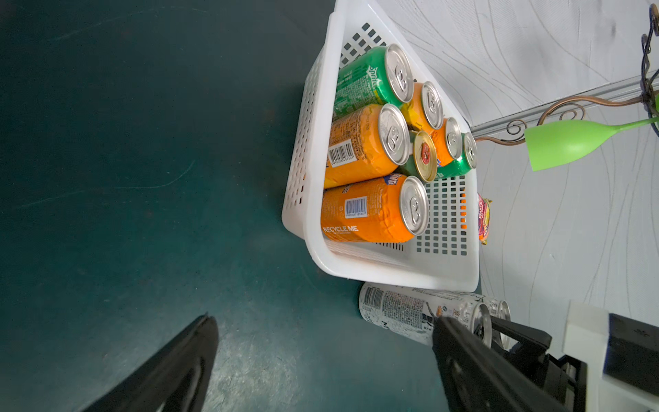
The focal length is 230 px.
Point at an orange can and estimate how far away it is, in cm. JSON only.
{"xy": [378, 210], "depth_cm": 21.4}
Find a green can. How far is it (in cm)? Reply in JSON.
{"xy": [376, 79], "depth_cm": 21.8}
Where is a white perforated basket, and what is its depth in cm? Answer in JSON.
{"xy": [433, 262], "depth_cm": 39.0}
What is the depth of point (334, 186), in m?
0.265
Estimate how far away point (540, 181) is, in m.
0.667
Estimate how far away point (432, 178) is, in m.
0.260
